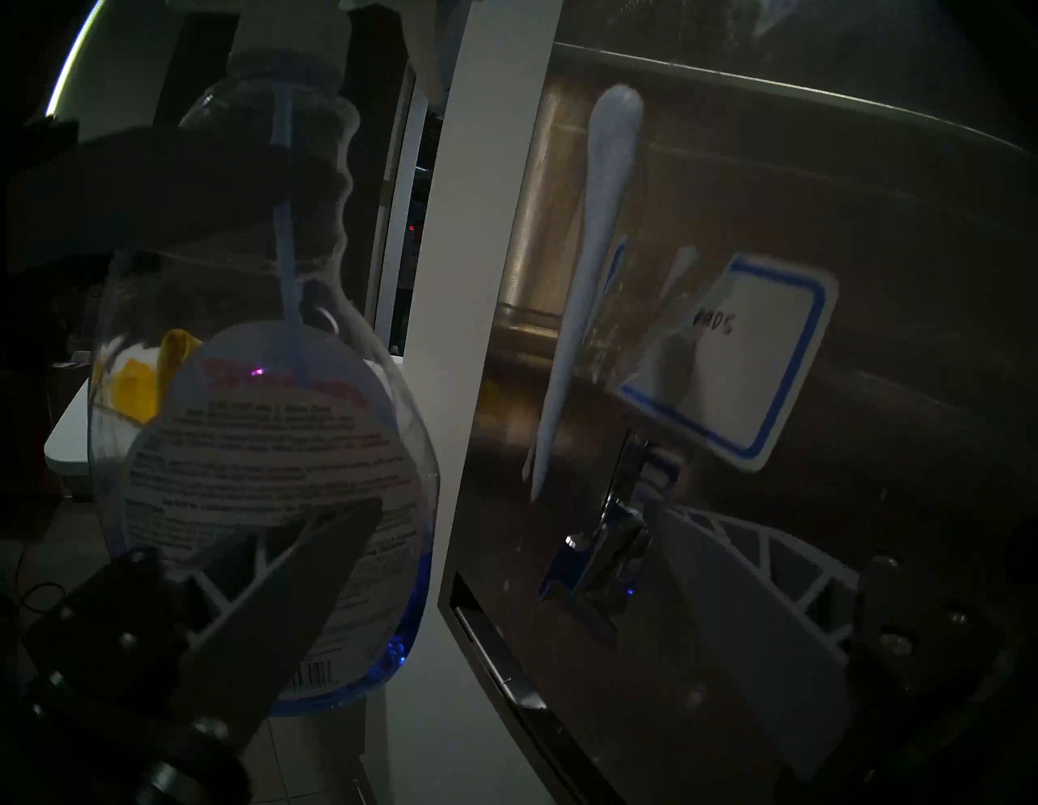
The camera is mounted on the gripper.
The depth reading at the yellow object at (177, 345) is 3.4 inches.
